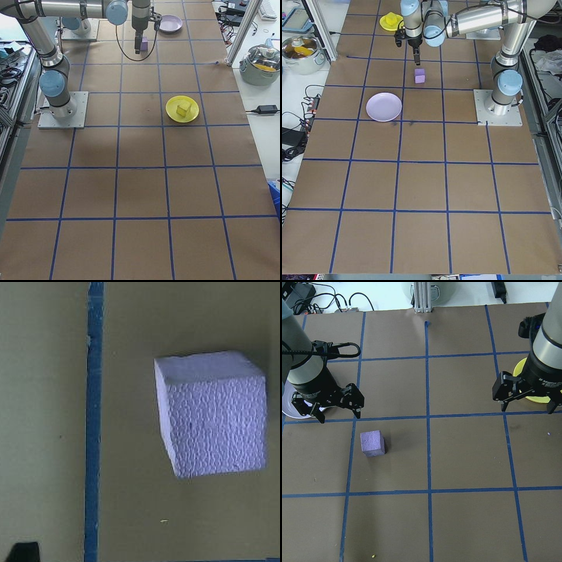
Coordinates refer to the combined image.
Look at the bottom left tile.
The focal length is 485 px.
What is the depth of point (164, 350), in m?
0.328
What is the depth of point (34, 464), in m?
0.342
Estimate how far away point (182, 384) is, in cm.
27.2
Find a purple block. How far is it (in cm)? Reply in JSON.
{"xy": [211, 413], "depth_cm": 27.8}
